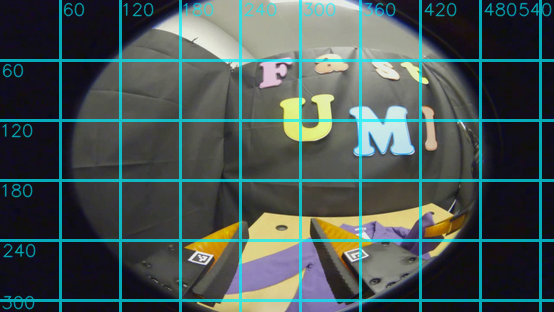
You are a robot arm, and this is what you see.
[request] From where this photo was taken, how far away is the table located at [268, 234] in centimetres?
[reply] The table located at [268, 234] is at a depth of 56.3 centimeters.
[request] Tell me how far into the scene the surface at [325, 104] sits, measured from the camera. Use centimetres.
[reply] The estimated depth of the surface at [325, 104] from the camera is 81.7 centimeters.
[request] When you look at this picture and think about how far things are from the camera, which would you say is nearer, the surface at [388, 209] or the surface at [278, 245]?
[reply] In this photo, of the surface at [388, 209] and the surface at [278, 245], the one closer to the camera is the surface at [278, 245].
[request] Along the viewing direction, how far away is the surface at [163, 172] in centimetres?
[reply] From the lens, the surface at [163, 172] is about 65.4 centimeters away.
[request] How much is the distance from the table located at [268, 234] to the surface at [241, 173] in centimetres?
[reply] The vector from the table located at [268, 234] to the surface at [241, 173] has a length of 61.3 centimeters.
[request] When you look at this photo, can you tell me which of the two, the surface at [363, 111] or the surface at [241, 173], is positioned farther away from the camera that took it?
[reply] Comparing the surface at [241, 173] and the surface at [363, 111], the more distant object is the surface at [241, 173].
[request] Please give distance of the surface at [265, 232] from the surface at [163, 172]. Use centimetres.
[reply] Between the surface at [265, 232] and the surface at [163, 172], the distance is 72.5 centimeters.
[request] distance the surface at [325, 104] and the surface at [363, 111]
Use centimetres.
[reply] From the surface at [325, 104] to the surface at [363, 111] it is 26.4 centimeters.
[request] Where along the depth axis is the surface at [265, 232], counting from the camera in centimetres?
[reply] Relative to the camera, the surface at [265, 232] sits at a depth of 57.9 centimeters.
